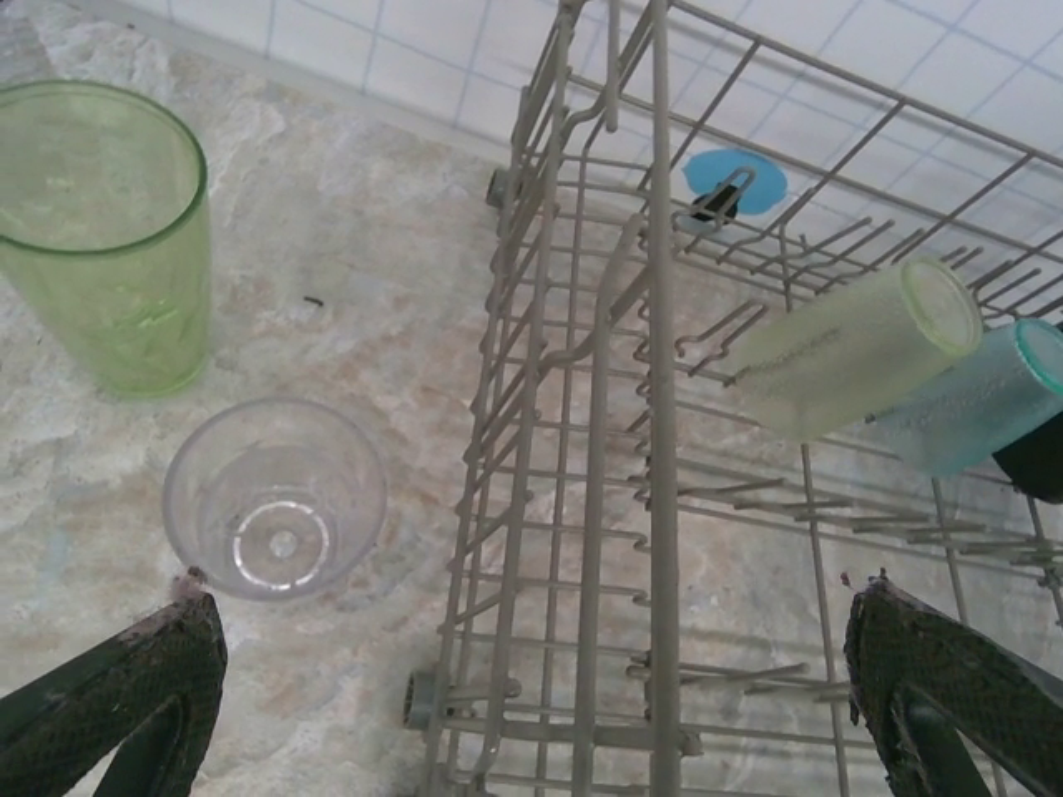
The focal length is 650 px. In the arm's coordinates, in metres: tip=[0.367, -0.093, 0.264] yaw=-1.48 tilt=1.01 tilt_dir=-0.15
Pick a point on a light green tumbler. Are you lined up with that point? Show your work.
Light green tumbler: at (105, 216)
Spot straight below the gripper: (355, 708)
Error right in the picture: about -0.141 m
Error up in the picture: about 0.194 m
Picture right, in the arm's axes = (cos(yaw), sin(yaw)) = (cos(-1.48), sin(-1.48)) = (0.091, -0.996)
Picture up, in the arm's axes = (-sin(yaw), cos(yaw)) = (0.996, 0.091)
Move = error right * picture right + error up * picture up = -0.141 * (0.091, -0.996) + 0.194 * (0.996, 0.091) = (0.180, 0.158) m
New position = tip + move = (0.367, -0.093) + (0.180, 0.158) = (0.547, 0.065) m
Distance to move = sqrt(0.180^2 + 0.158^2) = 0.240 m
Lined up (within 0.02 m)? 0.240 >= 0.02, so no
